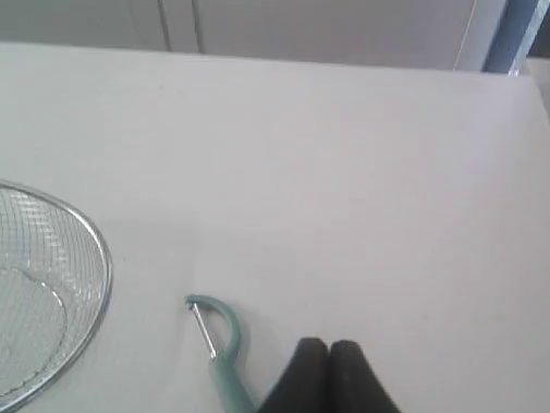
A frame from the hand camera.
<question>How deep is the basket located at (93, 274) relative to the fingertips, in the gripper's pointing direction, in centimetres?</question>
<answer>27.8 centimetres.</answer>
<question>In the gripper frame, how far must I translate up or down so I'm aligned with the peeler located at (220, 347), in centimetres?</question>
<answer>15.2 centimetres down.</answer>
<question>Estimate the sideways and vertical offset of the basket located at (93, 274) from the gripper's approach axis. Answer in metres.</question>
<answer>0.178 metres to the left, 0.094 metres down.</answer>
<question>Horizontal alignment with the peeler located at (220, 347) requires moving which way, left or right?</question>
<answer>Left.</answer>
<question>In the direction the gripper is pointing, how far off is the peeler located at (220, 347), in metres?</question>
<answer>0.266 metres.</answer>
